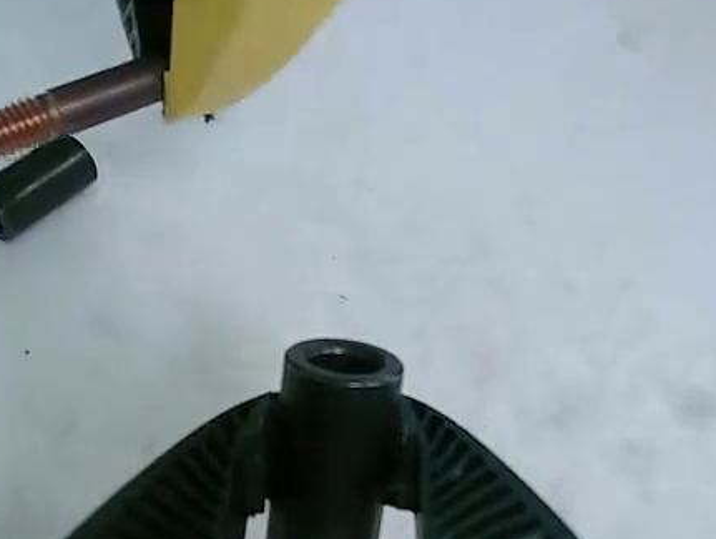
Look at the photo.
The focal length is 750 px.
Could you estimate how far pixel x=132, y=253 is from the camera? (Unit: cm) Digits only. 23.7
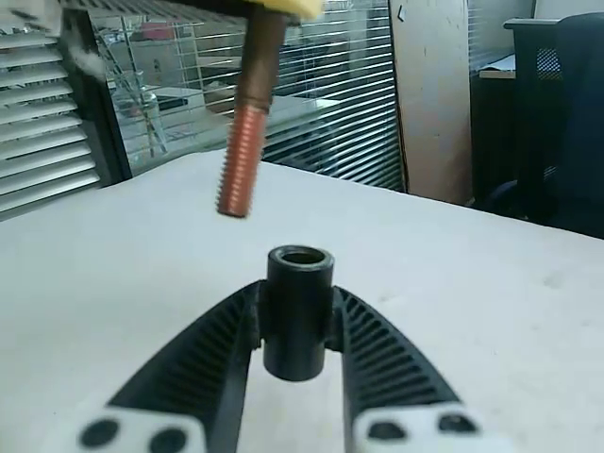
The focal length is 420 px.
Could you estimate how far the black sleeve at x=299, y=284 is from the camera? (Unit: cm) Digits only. 12.1
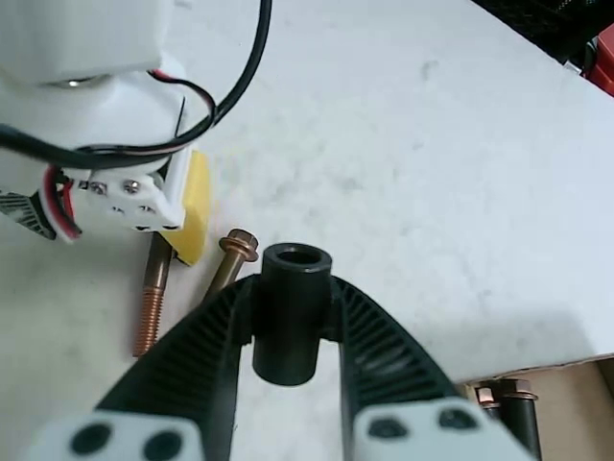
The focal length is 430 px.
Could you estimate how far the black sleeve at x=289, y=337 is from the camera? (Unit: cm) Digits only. 12.6
